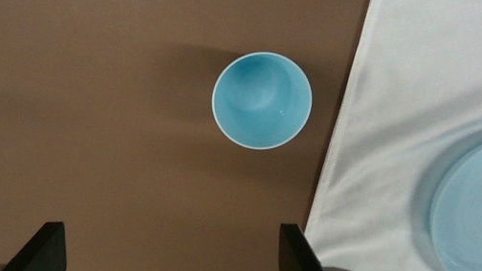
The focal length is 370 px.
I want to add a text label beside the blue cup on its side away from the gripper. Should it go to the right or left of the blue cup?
Right
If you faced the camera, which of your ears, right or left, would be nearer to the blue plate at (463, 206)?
Left
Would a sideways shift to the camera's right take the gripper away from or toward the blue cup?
Toward
